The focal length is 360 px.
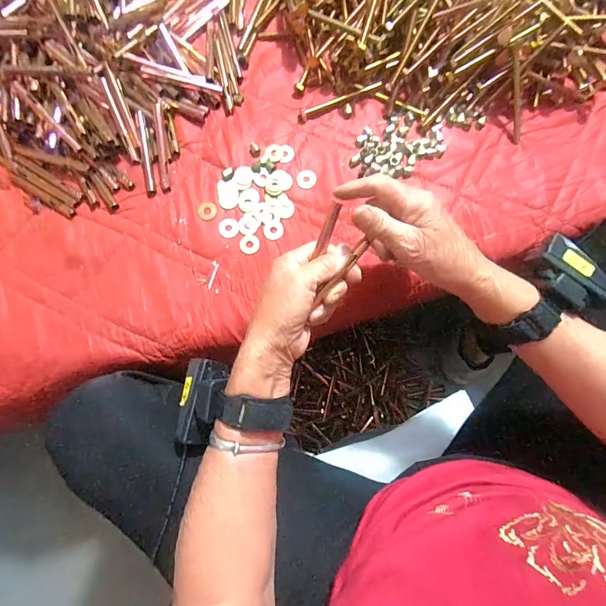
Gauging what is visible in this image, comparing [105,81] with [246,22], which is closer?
[105,81]

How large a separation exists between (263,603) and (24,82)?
1.816 ft

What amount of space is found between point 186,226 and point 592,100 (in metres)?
0.511

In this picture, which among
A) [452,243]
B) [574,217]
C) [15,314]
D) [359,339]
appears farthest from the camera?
[359,339]

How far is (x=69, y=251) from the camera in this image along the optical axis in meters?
0.388

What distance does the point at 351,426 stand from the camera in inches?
28.14

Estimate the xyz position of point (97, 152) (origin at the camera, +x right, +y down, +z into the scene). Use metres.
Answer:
(-0.225, -0.165, 0.392)

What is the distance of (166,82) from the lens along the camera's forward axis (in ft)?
1.330

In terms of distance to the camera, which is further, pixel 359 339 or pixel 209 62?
pixel 359 339

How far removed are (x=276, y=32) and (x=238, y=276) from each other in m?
0.315

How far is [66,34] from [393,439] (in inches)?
24.71

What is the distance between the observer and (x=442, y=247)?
0.288 meters

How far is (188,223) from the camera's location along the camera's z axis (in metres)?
0.400

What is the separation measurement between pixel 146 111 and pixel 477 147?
0.385 metres

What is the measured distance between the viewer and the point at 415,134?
1.401 feet

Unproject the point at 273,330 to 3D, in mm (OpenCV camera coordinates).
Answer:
(-23, 22, 284)

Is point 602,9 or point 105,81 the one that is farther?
point 602,9

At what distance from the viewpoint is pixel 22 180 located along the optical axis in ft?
1.309

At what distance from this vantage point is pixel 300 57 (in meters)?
0.447

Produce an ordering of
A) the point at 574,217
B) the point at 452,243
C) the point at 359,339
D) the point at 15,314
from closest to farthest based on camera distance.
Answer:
the point at 452,243 → the point at 15,314 → the point at 574,217 → the point at 359,339

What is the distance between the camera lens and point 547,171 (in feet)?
1.352

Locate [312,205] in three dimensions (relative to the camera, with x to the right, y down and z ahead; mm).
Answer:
(10, -111, 407)

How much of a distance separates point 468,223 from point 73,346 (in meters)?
0.444
